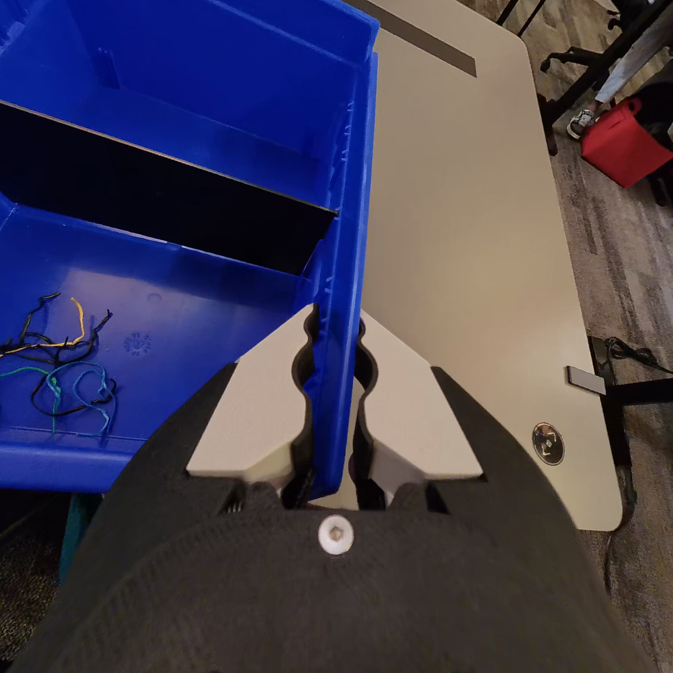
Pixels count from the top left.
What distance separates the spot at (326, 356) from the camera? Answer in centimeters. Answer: 12.6 centimeters
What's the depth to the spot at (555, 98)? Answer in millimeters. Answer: 2119 millimeters
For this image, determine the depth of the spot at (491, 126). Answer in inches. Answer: 15.4 inches
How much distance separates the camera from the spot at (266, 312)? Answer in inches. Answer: 8.2 inches
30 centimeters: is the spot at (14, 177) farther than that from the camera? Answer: no
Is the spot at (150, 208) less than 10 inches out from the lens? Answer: yes
